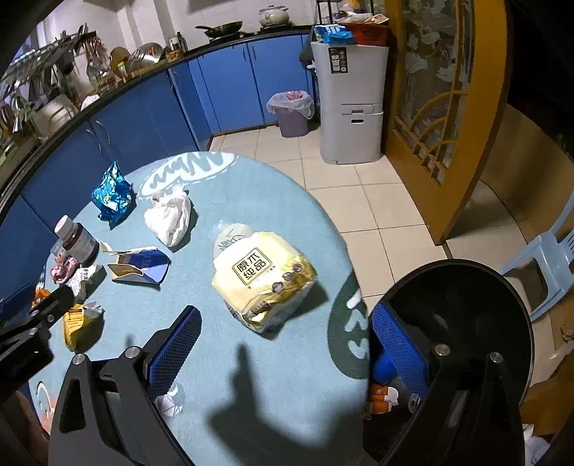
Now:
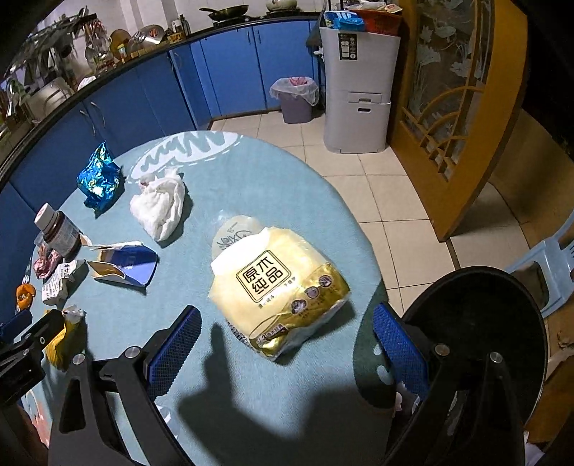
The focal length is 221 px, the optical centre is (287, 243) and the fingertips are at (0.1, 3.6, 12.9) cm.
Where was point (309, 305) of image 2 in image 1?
[285, 286]
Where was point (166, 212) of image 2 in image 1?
[176, 222]
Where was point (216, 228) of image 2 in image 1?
[217, 234]
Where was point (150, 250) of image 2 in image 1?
[163, 254]
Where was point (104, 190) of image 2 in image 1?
[119, 205]
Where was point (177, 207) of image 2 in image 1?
[184, 218]
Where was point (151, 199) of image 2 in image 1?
[163, 212]
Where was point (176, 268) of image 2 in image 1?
[185, 268]
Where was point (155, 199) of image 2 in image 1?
[166, 212]
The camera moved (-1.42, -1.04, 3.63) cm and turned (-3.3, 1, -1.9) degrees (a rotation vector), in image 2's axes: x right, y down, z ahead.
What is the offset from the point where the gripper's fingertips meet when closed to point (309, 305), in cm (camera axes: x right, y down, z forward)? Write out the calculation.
In image 1: (285, 286)
Lens distortion: small
Without the rotation = (285, 286) rotated by (3.3, -1, 1.9) degrees = (280, 273)
Shift in y = 273 − 305 = -32 px
Pixels from centre = 273 − 243 = 30 px
Depth = (focal length × move down − pixels from centre × move ahead) ÷ shift = (221 × (-1.04) − 30 × 3.63) ÷ (-32) = (-229.84 − 108.9) ÷ (-32) = -338.74 ÷ (-32) = 10.6 cm
Right of the camera = (x − centre x) × depth ÷ focal length = (309 − 287) × 10.6 ÷ 221 = 1.1 cm
Down from the camera = (y − centre y) × depth ÷ focal length = (305 − 243) × 10.6 ÷ 221 = 3.0 cm
Offset = (right, down, depth) − fingertips = (1.1, 3.0, 10.6) − (0.1, 3.6, 12.9) = (1.0, -0.6, -2.3) cm
If I closed now, would that point be between the fingertips? maybe
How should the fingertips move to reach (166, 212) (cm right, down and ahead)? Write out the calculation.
In image 1: (176, 222)
Lens distortion: too large to triangulate
Estimated depth ≈ 16.2 cm
Right of the camera ≈ -10.0 cm
Down from the camera ≈ -2.6 cm
Offset = (right, down, depth) − fingertips = (-10.0, -2.6, 16.2) − (0.1, 3.6, 12.9) = (-10.1, -6.2, 3.3) cm
If I closed now, would that point be between the fingertips? no
